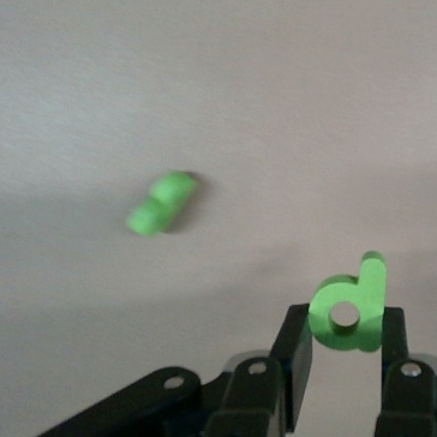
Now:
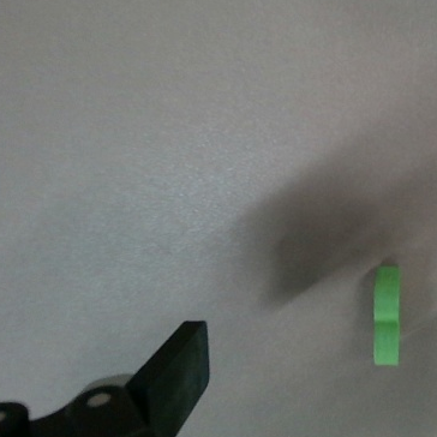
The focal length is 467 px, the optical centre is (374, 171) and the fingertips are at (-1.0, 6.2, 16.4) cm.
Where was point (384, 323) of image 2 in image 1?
[152, 199]
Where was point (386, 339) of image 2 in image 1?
[144, 211]
